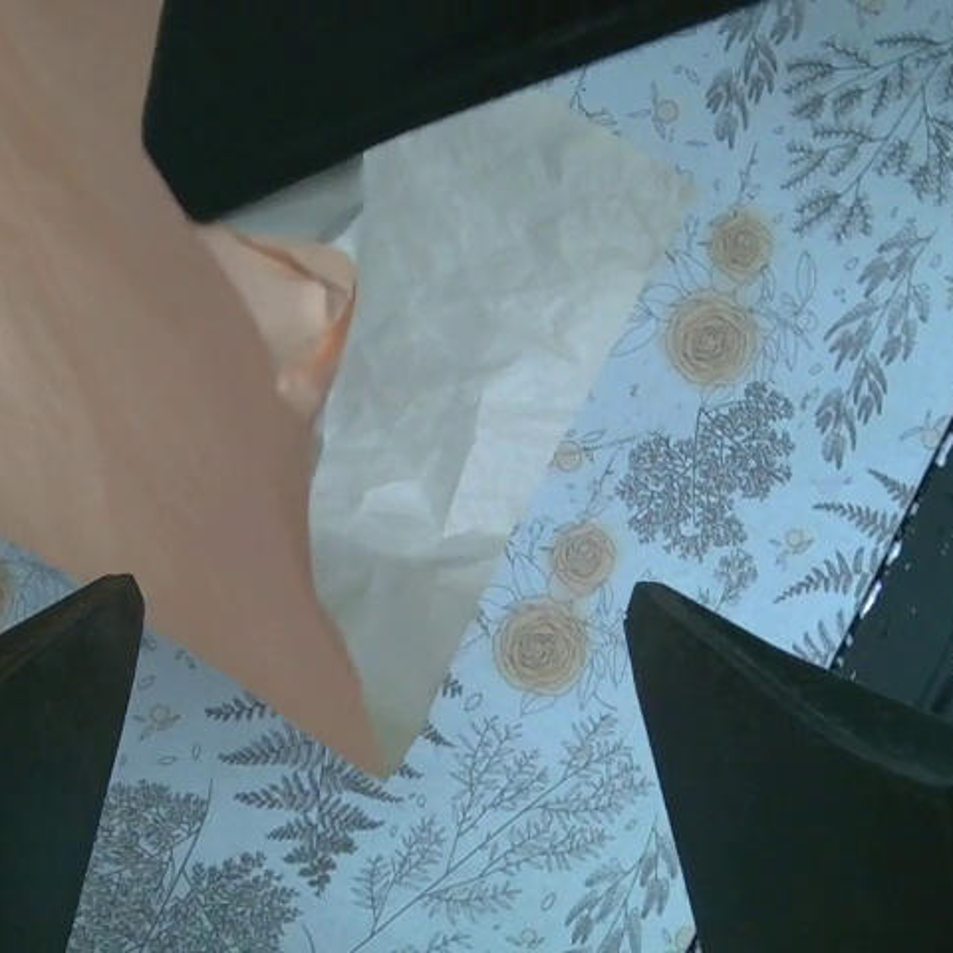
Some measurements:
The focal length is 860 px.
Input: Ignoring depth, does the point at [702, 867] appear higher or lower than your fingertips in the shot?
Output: lower
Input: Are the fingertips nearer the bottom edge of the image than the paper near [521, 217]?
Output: yes
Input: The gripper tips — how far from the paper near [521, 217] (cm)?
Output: 25.1
